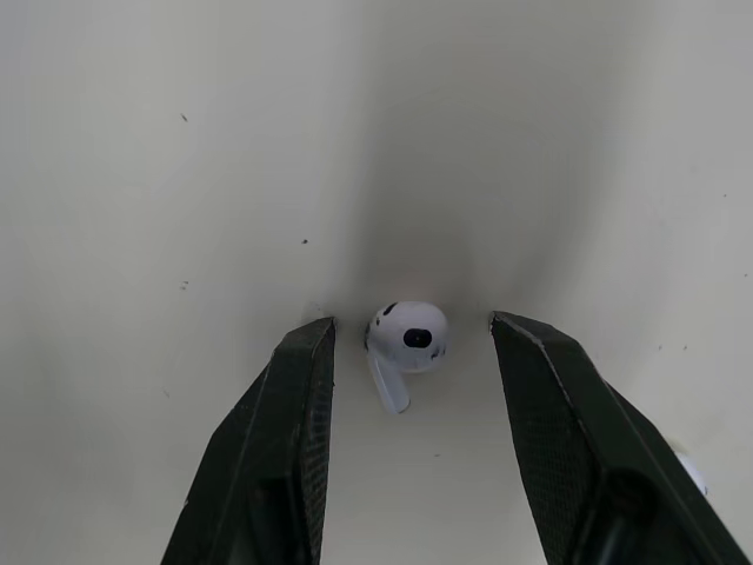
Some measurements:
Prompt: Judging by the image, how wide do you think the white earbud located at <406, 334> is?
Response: 0.016 m

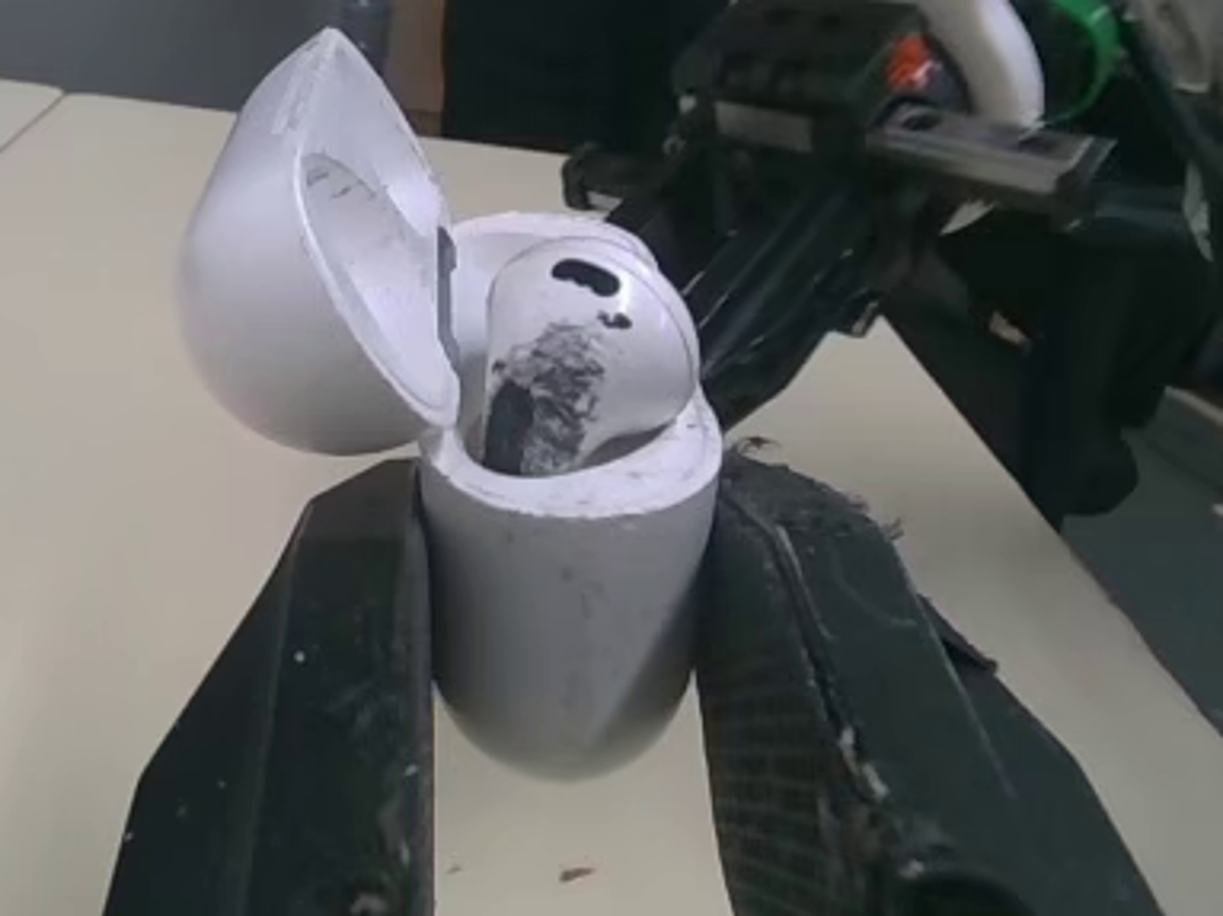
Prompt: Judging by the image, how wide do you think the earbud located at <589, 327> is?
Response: 0.014 m

